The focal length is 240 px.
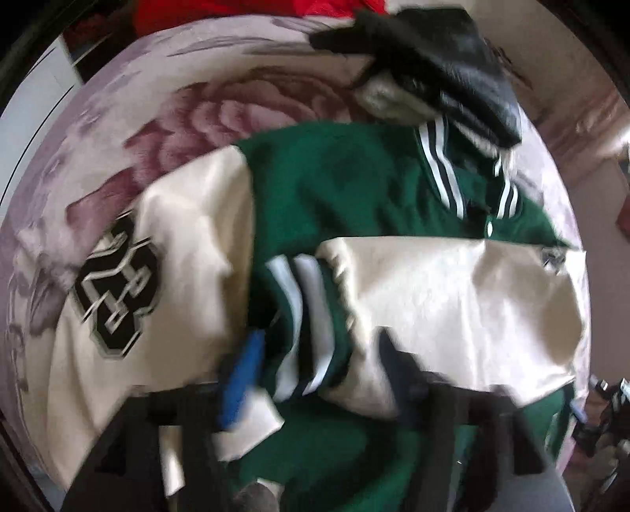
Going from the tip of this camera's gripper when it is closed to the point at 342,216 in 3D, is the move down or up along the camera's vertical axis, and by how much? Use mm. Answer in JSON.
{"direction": "up", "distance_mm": 77}

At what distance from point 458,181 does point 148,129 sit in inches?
15.56

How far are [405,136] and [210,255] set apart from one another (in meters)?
0.228

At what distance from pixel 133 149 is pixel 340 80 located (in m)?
0.324

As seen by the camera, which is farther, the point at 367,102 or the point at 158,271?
the point at 367,102

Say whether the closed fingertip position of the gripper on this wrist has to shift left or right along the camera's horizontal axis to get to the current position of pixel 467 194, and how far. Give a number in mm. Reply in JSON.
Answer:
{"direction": "right", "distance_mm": 173}

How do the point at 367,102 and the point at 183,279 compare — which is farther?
the point at 367,102

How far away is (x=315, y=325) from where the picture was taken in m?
0.122

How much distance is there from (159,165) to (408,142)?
277 millimetres

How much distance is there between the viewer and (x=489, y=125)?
207mm

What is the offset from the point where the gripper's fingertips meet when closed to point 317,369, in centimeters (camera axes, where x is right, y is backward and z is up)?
(0.0, 1.6, -1.7)

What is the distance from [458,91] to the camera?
0.182 meters

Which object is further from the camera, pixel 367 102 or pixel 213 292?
pixel 367 102

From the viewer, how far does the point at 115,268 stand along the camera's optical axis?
0.158m

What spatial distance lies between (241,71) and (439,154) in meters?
0.326

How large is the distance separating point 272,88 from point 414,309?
0.336 m

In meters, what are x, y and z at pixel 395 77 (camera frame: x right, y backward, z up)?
(0.088, -0.200, 0.215)

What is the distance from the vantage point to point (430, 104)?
8.30 inches

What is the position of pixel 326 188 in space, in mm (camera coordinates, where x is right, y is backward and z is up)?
(7, -200, 68)

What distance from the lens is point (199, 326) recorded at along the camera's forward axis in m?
0.149

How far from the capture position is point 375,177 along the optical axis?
0.210m

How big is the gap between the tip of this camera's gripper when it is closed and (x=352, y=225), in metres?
0.100

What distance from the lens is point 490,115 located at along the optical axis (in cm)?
19.5

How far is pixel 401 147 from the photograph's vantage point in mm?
221

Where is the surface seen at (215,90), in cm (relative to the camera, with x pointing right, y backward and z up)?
(-14.8, -25.6, 25.5)
